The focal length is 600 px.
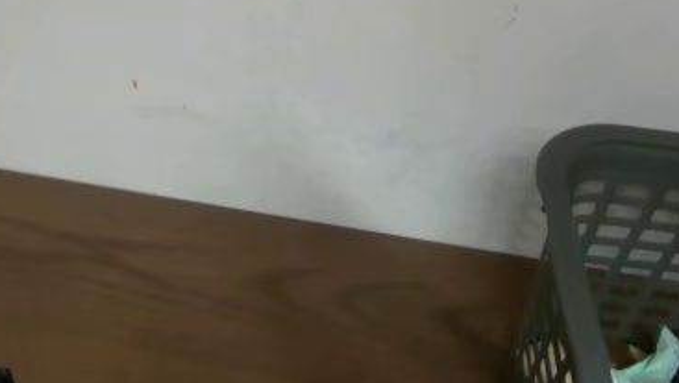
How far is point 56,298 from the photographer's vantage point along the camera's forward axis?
0.63 meters

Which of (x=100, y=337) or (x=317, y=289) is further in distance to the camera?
(x=317, y=289)

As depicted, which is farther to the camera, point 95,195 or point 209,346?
point 95,195

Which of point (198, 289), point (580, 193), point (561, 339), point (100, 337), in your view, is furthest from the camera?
point (198, 289)

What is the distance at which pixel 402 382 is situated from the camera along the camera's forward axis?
0.60 metres

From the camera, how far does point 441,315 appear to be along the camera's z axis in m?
0.66

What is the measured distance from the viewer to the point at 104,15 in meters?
0.58

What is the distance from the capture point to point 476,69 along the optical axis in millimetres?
561

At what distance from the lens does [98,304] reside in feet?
2.06

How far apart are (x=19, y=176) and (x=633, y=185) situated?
695 millimetres

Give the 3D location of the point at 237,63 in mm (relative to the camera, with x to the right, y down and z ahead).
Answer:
(-102, -127, 592)

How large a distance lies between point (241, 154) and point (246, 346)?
0.21 m

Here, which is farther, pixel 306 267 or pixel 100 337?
pixel 306 267

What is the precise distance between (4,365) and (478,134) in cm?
52.1

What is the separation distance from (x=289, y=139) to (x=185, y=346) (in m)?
0.24

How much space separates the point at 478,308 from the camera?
26.35 inches

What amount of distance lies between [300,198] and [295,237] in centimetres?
4.7

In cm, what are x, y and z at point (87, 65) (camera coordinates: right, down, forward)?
(-26.7, -13.3, 62.0)

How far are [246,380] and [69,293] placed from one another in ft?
0.73

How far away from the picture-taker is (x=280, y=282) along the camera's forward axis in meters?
0.67

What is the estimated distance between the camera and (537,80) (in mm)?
560

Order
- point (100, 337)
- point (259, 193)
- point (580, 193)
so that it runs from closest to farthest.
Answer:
point (580, 193) → point (100, 337) → point (259, 193)

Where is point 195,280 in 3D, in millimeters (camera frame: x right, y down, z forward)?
(-161, 99, 662)
